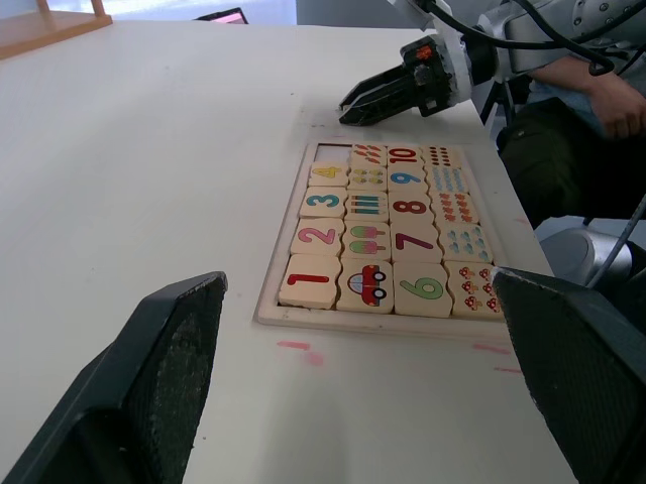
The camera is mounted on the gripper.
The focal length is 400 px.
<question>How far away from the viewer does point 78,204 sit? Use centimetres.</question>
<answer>26.8 cm</answer>
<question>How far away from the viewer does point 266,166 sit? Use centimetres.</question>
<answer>31.3 cm</answer>
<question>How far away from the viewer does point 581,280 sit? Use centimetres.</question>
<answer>37.3 cm</answer>
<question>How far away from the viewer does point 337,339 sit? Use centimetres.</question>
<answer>18.5 cm</answer>
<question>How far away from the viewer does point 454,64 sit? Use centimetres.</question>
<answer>33.8 cm</answer>
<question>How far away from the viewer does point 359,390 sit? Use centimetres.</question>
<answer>16.4 cm</answer>
